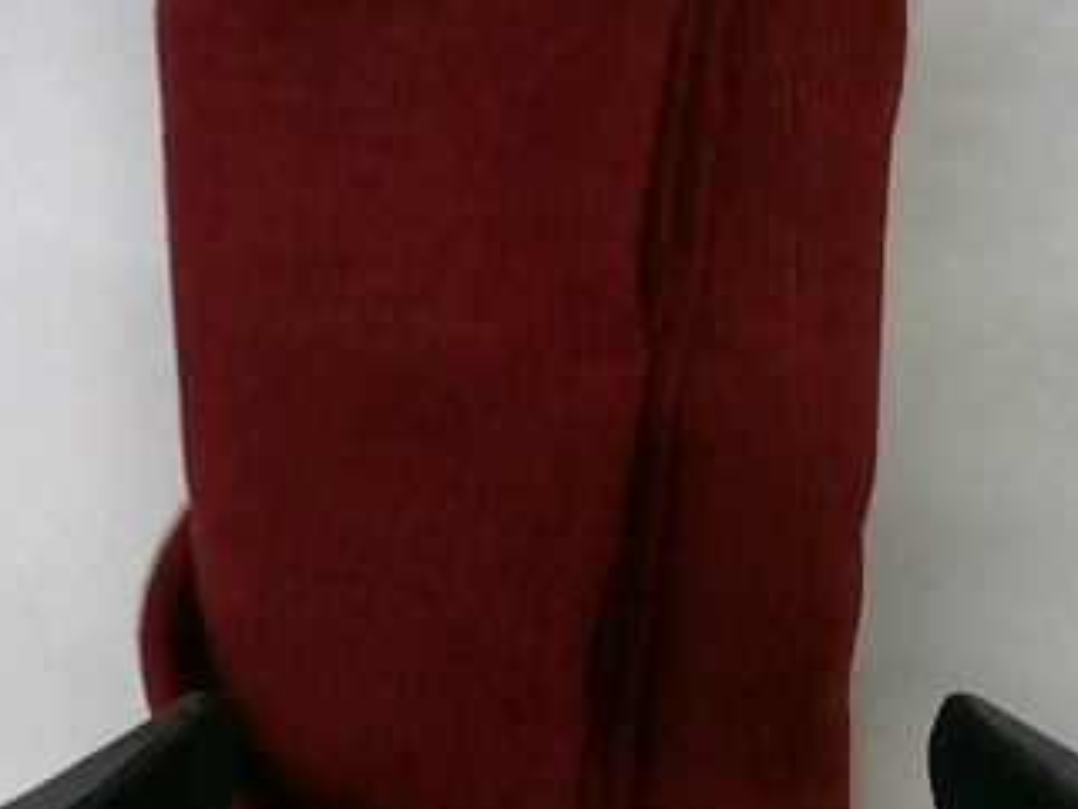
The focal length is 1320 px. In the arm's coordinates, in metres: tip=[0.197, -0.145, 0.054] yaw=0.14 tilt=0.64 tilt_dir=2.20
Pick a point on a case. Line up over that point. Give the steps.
Case: at (505, 263)
Where the gripper would land: (634, 669)
Gap right in the picture ≈ -0.016 m
Gap up in the picture ≈ 0.050 m
Picture right, in the arm's axes = (cos(yaw), sin(yaw)) = (cos(0.14), sin(0.14)) = (0.990, 0.140)
Picture up, in the arm's axes = (-sin(yaw), cos(yaw)) = (-0.140, 0.990)
Move = gap right × picture right + gap up × picture up = -0.016 × (0.990, 0.140) + 0.050 × (-0.140, 0.990) = (-0.023, 0.047) m
Target = tip + move = (0.197, -0.145) + (-0.023, 0.047) = (0.174, -0.098) m
Length of the move = √((-0.023)² + 0.047²) = 0.052 m
Lined up to begin with (within 0.02 m)? 0.052 ≥ 0.02, so no
